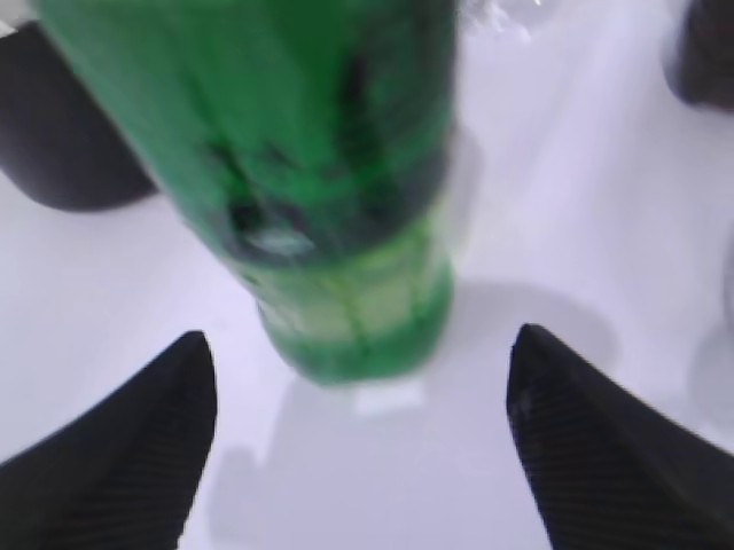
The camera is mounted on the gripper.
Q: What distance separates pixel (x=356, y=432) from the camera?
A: Approximately 6.6 inches
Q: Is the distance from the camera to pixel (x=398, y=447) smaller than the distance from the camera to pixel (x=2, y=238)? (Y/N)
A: Y
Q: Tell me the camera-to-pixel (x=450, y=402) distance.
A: Approximately 6.7 inches
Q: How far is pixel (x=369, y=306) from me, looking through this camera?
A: Approximately 5.3 inches
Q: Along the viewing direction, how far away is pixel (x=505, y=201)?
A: Approximately 8.3 inches
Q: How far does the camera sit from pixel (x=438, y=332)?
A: Approximately 7.1 inches
